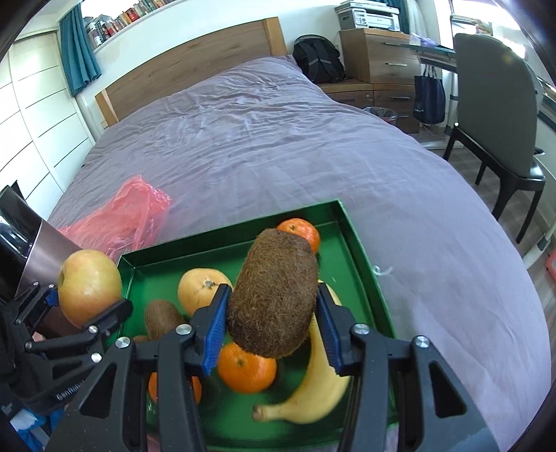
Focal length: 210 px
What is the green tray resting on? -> A bed with a grey sheet
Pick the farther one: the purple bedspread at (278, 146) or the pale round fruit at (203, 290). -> purple bedspread
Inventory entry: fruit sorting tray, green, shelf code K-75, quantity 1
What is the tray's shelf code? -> The tray's shelf code is K-75.
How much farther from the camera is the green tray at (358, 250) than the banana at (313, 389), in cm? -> 6.8
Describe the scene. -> A gripper with blue-tipped black fingers holds a brown, textured oval item above a green tray of assorted fruit, including a banana. The tray sits on a bed with a grey sheet, and a second black gripper on the left holds a round yellowish fruit. A backpack, a wooden cabinet and a grey chair are in the background.
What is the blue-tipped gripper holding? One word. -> Fruit
